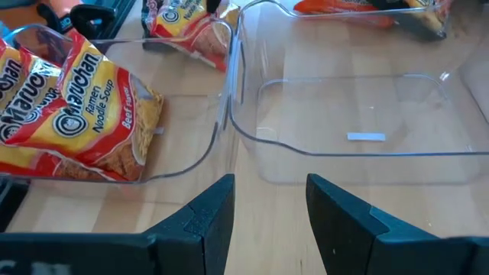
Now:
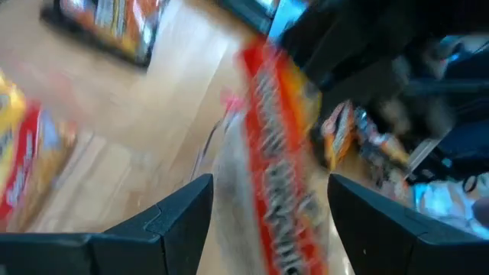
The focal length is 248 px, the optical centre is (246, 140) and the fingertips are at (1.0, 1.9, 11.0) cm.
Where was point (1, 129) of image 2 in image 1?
[102, 81]
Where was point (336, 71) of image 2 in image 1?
out of view
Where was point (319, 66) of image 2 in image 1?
out of view
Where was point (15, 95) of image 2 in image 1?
[105, 58]
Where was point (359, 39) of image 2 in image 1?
out of view
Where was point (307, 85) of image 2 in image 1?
out of view
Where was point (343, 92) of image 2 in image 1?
out of view
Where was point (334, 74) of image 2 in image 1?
out of view
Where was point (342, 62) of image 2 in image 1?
out of view
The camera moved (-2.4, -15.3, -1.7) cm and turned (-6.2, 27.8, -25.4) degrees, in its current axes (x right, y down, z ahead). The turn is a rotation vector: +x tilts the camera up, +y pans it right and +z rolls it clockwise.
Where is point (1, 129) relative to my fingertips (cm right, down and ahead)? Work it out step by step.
Same point in image 1: (102, 81)
Lens distortion: small
With the camera's turn undone = (102, 81) rotated by (6.2, -27.8, 25.4) degrees = (-74, -122)
Parallax in y = -122 − 129 = -251 px
Pixels from centre = -122 − 140 = -262 px
Depth = (focal length × move down − pixels from centre × move ahead) ÷ parallax = (248 × (-15.3) − (-262) × (-1.7)) ÷ (-251) = (-3794.4 − 445.4) ÷ (-251) = -4239.8 ÷ (-251) = 16.9 cm
Right of the camera ≈ -16.9 cm
Down from the camera ≈ -0.7 cm
From the fingertips = (right, down, depth) − fingertips = (-16.9, -0.7, 16.9) − (1.0, 1.9, 11.0) = (-17.9, -2.6, 5.9) cm
Between the fingers? no
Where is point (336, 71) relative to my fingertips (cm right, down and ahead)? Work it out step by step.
Same point in image 1: out of view, so can't triangulate
Depth ≈ 16.2 cm
Right of the camera = (x − centre x) × depth ÷ focal length = (336 − 246) × 16.2 ÷ 248 = 5.9 cm
Down from the camera = (y − centre y) × depth ÷ focal length = (71 − 140) × 16.2 ÷ 248 = -4.5 cm
From the fingertips = (right, down, depth) − fingertips = (5.9, -4.5, 16.2) − (1.0, 1.9, 11.0) = (4.9, -6.4, 5.2) cm
Between the fingers? no
